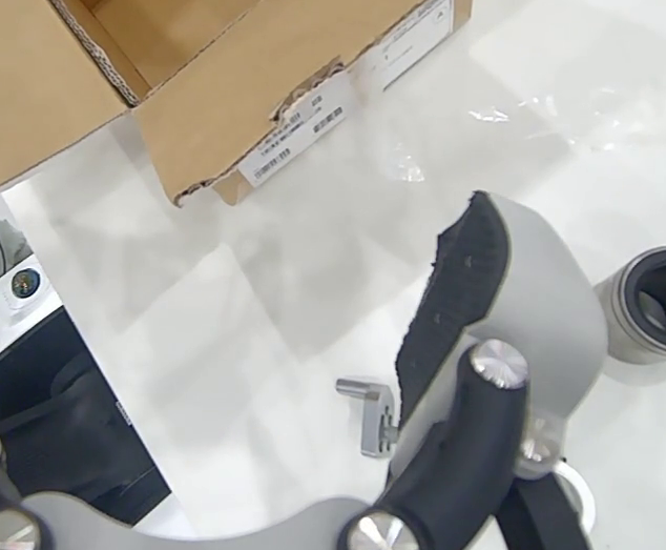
Report the depth value at the spot at pixel 44,400.
713 millimetres

How far away does the spot at pixel 619,159 sit from the point where this was shot?
353 millimetres

From the viewpoint of this shot, is the spot at pixel 222,227 under 800 millimetres away?
yes

is the spot at pixel 474,392 more distant from the lens than the spot at pixel 269,183
no

What depth does the camera see the spot at pixel 391,80 at?
383 millimetres

What is the true 3D distance from the spot at pixel 534,74 to the spot at pixel 222,227?
259 millimetres

How far are the spot at pixel 269,183 and the spot at pixel 391,80 from each other?
123 millimetres

Report the point-to-point distance between the spot at pixel 44,400 and the spot at pixel 619,159.
772 millimetres

